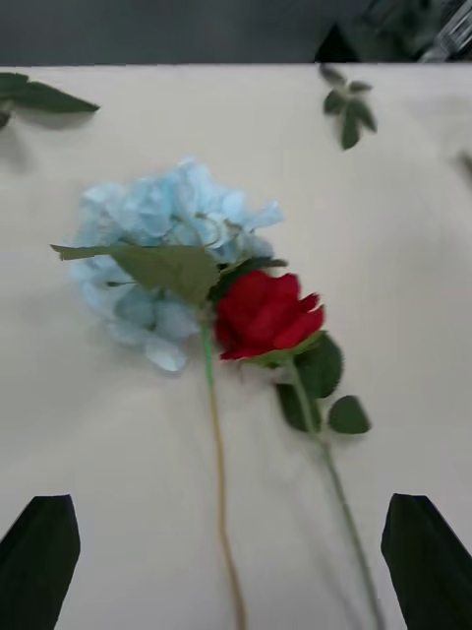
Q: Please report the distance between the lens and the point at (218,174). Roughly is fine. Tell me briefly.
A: Approximately 40 cm.
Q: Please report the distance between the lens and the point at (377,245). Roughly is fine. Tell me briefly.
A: Approximately 46 cm.
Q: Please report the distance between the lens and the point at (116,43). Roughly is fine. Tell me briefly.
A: Approximately 142 cm.
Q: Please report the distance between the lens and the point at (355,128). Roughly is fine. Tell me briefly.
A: Approximately 53 cm.
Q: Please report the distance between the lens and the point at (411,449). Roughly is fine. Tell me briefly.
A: Approximately 36 cm.
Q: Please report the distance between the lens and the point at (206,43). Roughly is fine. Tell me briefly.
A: Approximately 166 cm.
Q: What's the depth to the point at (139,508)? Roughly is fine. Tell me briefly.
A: 25 cm.
